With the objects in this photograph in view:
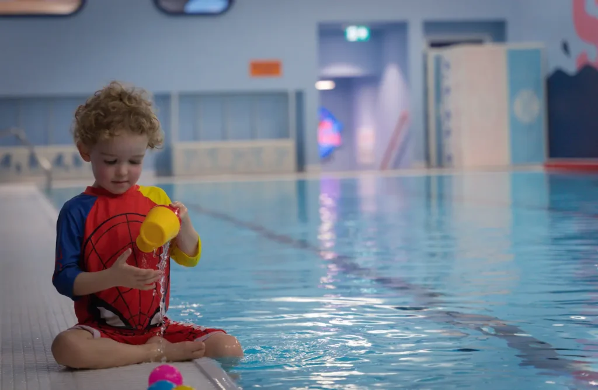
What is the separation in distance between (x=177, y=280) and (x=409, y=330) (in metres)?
1.61

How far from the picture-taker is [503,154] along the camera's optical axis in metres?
18.2

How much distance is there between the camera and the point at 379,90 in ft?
72.6

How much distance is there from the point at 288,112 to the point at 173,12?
334 cm

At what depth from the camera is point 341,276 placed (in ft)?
12.6

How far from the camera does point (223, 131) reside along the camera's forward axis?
750 inches

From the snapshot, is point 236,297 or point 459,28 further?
point 459,28

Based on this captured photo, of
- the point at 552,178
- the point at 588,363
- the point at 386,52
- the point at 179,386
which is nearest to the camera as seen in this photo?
the point at 179,386

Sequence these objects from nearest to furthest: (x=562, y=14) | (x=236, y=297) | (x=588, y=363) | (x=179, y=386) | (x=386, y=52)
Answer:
(x=179, y=386) → (x=588, y=363) → (x=236, y=297) → (x=562, y=14) → (x=386, y=52)

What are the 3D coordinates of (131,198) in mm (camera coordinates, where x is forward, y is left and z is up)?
(2221, 443, -9)

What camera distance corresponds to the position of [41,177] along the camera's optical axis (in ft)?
59.0

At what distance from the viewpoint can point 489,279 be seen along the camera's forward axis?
357 cm

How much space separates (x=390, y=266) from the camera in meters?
4.10

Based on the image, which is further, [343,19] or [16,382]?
[343,19]

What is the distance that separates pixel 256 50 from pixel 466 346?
16632 millimetres

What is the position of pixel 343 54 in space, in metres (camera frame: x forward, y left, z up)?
(21.42, -1.14, 3.59)

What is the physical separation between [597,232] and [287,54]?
13.9 m

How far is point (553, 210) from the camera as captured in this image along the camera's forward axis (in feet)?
23.4

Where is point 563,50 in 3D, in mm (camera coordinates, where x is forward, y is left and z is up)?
(16953, -5349, 2913)

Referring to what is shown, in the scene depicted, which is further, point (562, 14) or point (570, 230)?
point (562, 14)

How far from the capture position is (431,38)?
1931 centimetres

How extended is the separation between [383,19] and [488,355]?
17235 mm

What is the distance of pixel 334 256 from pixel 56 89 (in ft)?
48.2
